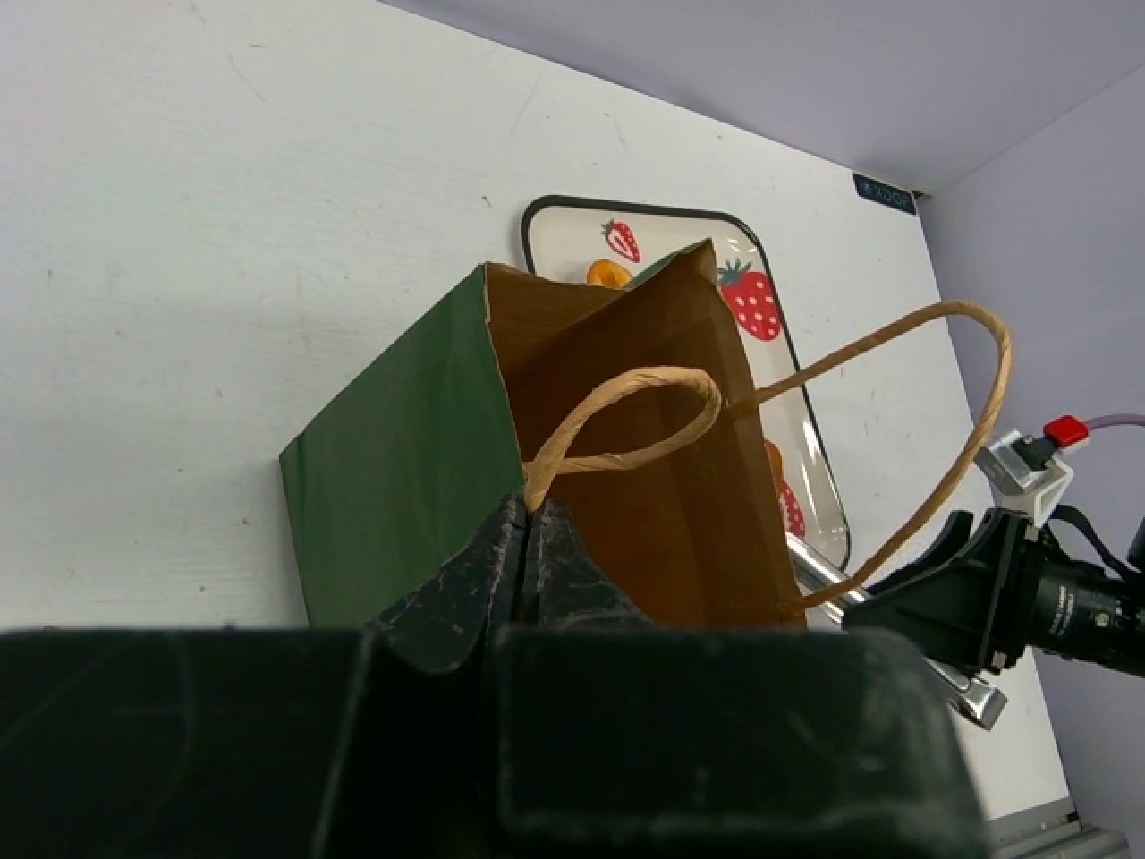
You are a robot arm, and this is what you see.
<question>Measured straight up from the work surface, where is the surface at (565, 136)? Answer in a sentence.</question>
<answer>Measured up from the work surface, the surface at (565, 136) is at 0 cm.</answer>
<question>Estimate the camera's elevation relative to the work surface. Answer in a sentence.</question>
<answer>The lens's height over the work surface is 45 cm.</answer>
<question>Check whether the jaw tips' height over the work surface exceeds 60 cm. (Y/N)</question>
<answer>N</answer>
